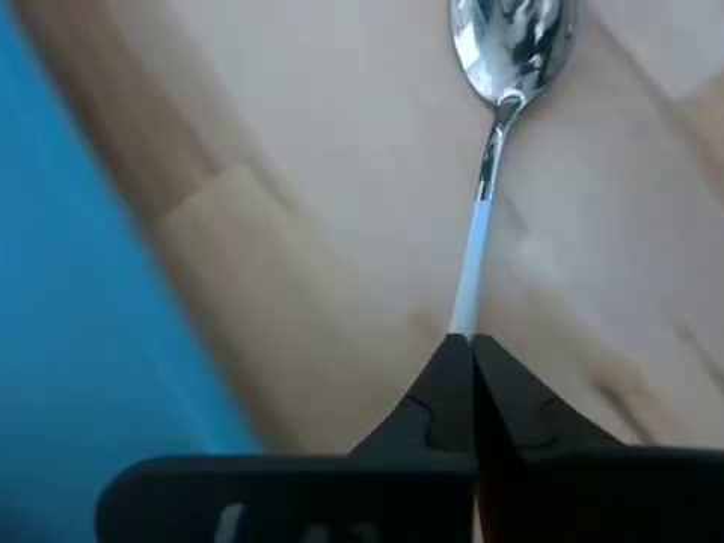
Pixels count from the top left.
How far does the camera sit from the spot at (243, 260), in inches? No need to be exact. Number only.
5
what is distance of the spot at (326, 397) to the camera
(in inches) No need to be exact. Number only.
4
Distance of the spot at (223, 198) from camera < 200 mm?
Yes.
